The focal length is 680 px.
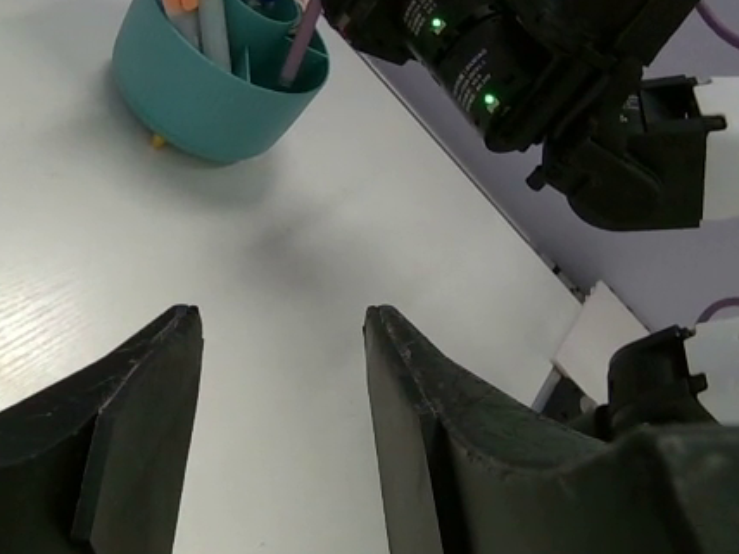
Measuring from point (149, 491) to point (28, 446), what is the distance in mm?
33

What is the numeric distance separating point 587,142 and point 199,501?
27.4 cm

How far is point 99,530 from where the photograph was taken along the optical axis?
0.075m

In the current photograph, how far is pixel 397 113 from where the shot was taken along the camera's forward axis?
73.7 cm

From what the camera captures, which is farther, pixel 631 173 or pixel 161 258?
pixel 161 258

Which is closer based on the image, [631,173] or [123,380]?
[123,380]

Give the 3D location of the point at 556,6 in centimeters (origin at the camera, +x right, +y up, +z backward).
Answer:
(8.7, 12.6, -31.5)

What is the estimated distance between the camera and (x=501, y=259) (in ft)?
2.291

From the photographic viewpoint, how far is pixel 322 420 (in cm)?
44.4

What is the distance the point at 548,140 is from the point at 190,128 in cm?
24.1

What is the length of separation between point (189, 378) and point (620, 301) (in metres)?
0.736

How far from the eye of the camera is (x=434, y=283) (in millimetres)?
604

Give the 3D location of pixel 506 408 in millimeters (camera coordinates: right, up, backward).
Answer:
(18, -17, -91)

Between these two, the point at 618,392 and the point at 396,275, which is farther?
the point at 396,275

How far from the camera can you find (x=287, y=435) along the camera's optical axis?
421 millimetres

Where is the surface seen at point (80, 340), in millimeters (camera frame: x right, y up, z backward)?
(-162, -36, -366)

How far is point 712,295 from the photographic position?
75.1cm

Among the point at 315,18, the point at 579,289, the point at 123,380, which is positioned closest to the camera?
the point at 123,380

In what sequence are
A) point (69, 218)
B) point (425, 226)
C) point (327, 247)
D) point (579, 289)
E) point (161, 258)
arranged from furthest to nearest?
1. point (579, 289)
2. point (425, 226)
3. point (327, 247)
4. point (161, 258)
5. point (69, 218)

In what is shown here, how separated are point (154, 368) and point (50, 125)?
39.2 cm

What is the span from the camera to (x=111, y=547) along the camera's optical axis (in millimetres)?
81

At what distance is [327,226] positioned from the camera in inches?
21.78

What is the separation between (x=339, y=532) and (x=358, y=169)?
0.335m
